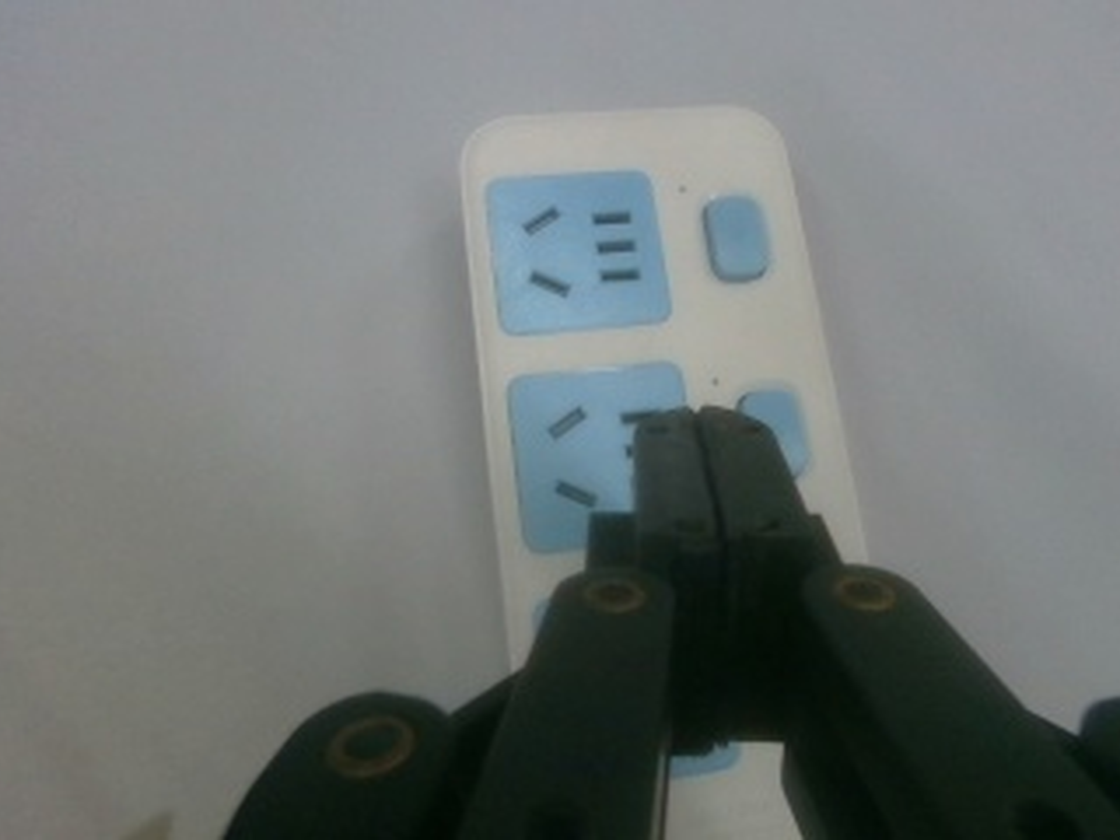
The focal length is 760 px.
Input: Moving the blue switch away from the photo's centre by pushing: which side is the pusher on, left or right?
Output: Left
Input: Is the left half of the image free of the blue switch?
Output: Yes
